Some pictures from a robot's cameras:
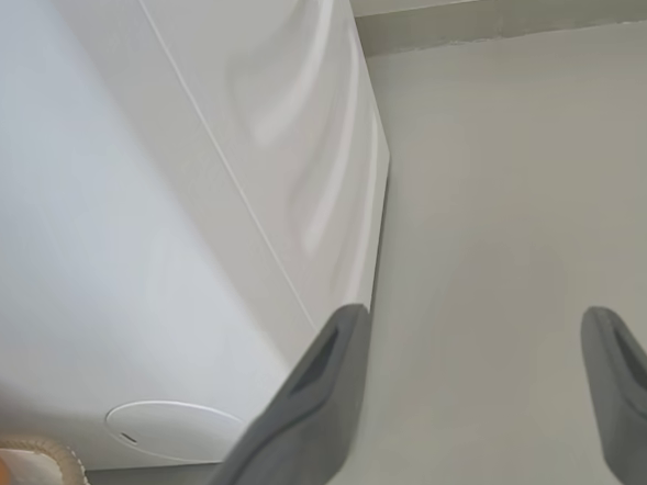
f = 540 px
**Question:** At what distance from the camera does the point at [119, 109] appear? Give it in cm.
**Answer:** around 22.5 cm

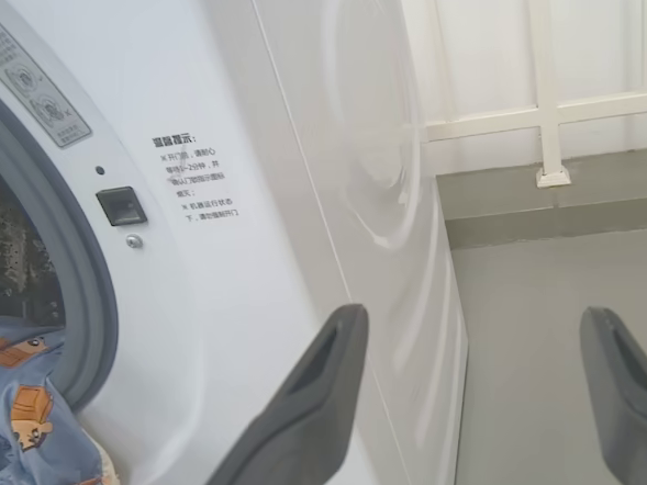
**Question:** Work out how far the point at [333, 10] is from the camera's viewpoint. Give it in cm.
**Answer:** around 36.0 cm

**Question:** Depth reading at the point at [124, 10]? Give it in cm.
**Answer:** around 24.6 cm

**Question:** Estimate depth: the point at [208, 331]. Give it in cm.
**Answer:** around 33.3 cm

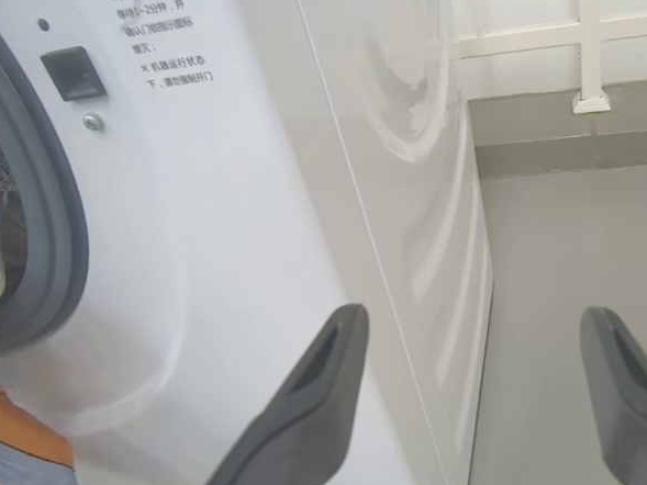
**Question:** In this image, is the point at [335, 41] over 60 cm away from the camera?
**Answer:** no

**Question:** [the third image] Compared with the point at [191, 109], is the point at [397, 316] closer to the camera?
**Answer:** no

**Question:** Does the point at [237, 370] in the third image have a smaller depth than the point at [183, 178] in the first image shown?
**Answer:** no

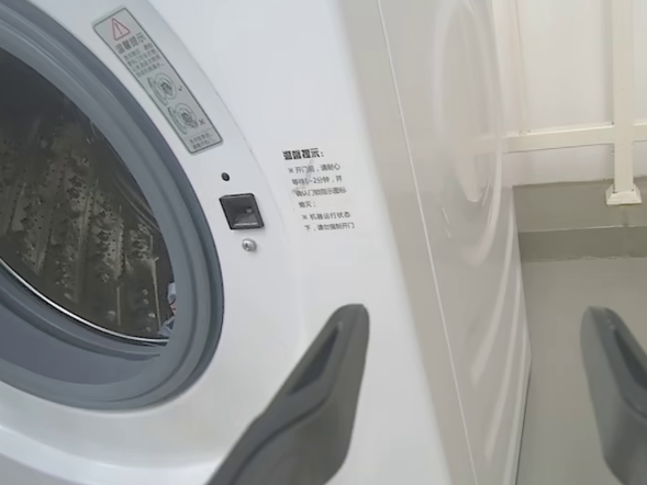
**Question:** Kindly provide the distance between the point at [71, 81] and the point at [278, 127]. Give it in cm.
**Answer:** around 13.4 cm

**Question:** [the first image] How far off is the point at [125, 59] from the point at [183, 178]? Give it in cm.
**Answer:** around 5.5 cm

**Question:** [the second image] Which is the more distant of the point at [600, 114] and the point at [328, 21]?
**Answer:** the point at [600, 114]

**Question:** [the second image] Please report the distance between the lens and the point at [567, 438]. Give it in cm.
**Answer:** around 59.1 cm

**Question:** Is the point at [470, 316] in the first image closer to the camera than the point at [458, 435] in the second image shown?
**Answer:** yes

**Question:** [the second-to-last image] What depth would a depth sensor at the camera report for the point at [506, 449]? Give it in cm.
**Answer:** around 52.3 cm

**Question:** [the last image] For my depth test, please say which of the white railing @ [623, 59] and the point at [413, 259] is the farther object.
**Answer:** the white railing @ [623, 59]

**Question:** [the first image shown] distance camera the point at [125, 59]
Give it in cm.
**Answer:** around 23.0 cm

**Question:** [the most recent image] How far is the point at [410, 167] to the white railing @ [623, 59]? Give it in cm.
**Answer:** around 70.9 cm

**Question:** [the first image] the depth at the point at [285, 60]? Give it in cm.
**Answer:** around 37.7 cm

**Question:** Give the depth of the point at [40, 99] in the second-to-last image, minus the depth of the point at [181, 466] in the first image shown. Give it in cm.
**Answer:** -20.1 cm

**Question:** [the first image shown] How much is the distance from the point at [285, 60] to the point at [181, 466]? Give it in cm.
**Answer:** around 33.4 cm

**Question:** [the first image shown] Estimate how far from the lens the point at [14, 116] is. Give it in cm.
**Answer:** around 22.8 cm

